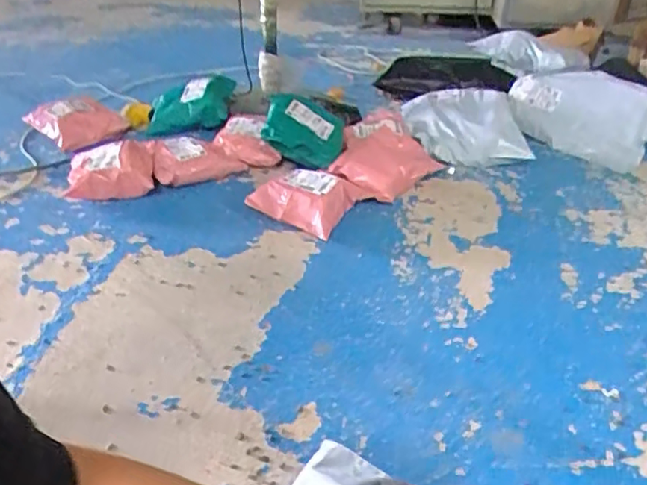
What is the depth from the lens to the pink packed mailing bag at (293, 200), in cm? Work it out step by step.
Opposite edges: (258, 186), (339, 221)
Physical size across the view ≈ 20.1 cm
Apparent size = sqrt((339 - 258)^2 + (221 - 186)^2) = 88 px
Focal length ≈ 590 px
Depth = focal length * physical size / apparent size = 590 * 20.1 / 88 = 134.8 cm
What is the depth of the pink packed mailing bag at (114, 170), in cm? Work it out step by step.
Opposite edges: (68, 174), (153, 167)
Physical size across the view ≈ 20.7 cm
Apparent size = sqrt((153 - 68)^2 + (174 - 167)^2) = 85 px
Depth = focal length * physical size / apparent size = 590 * 20.7 / 85 = 143.7 cm
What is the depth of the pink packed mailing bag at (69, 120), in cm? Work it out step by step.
Opposite edges: (22, 118), (129, 126)
Physical size across the view ≈ 30.5 cm
Apparent size = sqrt((129 - 22)^2 + (126 - 118)^2) = 107 px
Depth = focal length * physical size / apparent size = 590 * 30.5 / 107 = 168.2 cm
